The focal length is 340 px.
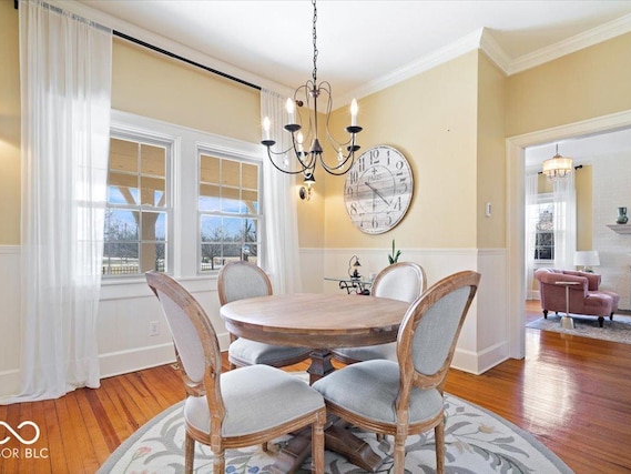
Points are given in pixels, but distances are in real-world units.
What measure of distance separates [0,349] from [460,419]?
3153 mm

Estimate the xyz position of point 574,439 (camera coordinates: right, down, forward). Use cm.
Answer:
(149, 116, 197)

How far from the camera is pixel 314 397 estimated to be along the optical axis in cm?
145

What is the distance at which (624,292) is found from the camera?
6.07 meters

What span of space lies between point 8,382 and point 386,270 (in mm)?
2791

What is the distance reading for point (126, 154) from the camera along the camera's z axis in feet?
10.00

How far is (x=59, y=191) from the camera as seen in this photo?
8.33ft

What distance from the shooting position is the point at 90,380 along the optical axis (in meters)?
2.58

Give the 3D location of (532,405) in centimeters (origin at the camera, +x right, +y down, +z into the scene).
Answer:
(151, 117, 239)

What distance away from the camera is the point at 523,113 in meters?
3.33

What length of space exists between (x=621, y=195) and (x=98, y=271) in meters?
8.12

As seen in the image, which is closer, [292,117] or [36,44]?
[292,117]

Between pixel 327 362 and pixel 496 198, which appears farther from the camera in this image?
pixel 496 198

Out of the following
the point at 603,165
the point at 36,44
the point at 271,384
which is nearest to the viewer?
the point at 271,384

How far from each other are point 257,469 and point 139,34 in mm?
3354

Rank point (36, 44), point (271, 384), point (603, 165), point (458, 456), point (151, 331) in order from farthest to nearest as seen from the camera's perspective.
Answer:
point (603, 165)
point (151, 331)
point (36, 44)
point (458, 456)
point (271, 384)

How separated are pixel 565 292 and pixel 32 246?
6.27 meters

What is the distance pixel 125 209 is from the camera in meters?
3.03

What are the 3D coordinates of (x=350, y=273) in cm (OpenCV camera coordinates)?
(41, 43, 401)

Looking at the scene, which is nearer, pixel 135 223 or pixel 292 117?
pixel 292 117

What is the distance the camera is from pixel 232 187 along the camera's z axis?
373cm

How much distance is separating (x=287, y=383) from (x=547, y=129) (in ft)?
10.6

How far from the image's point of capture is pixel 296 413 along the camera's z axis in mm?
1379
